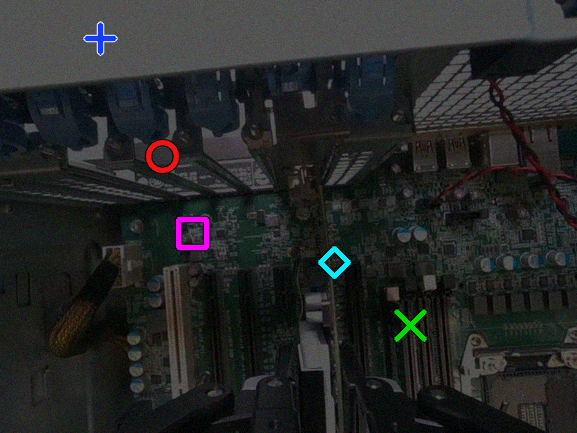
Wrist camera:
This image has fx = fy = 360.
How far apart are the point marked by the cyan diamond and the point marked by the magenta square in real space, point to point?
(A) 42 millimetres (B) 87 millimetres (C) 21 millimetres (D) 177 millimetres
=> (B) 87 millimetres
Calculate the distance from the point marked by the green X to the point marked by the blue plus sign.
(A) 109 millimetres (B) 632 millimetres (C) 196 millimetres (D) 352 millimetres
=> (C) 196 millimetres
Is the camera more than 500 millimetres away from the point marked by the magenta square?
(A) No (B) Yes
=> (A) No
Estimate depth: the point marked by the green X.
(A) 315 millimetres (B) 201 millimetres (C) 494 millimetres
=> (B) 201 millimetres
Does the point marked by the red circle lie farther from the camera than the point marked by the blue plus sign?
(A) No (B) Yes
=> (B) Yes
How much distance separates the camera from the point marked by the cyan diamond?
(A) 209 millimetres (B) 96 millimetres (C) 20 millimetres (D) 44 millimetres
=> (A) 209 millimetres
